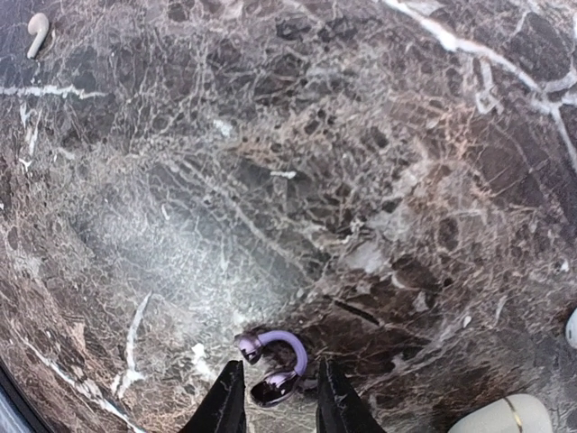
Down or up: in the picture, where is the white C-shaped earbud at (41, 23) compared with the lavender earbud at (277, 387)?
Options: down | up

up

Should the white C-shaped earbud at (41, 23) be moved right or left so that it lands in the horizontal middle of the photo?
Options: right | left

right

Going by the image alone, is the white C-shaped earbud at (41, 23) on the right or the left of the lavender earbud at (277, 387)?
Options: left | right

left

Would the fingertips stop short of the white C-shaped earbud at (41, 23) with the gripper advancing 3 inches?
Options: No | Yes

Yes

